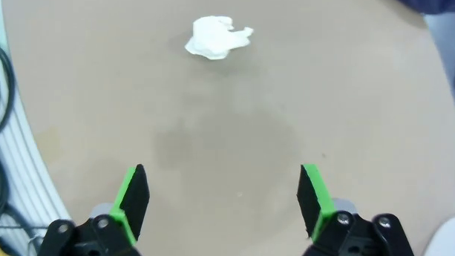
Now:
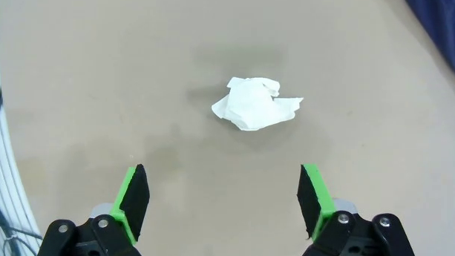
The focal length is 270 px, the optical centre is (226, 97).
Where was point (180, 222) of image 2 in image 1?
[179, 148]
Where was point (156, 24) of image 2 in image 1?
[135, 0]
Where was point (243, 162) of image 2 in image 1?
[218, 85]
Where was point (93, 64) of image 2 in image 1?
[92, 40]
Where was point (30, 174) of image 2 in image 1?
[50, 144]
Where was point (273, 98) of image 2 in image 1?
[229, 31]
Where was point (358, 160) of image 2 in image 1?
[311, 69]
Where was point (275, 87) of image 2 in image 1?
[228, 21]
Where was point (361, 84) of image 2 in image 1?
[297, 11]
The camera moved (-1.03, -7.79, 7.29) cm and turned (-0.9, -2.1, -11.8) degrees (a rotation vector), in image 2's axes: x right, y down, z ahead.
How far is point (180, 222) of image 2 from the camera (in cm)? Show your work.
Same point in image 1: (179, 148)
Lens distortion: too large to triangulate
Depth ~ 24.0 cm
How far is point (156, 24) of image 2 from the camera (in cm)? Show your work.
Same point in image 1: (135, 0)
Lens distortion: too large to triangulate
Depth ~ 24.0 cm
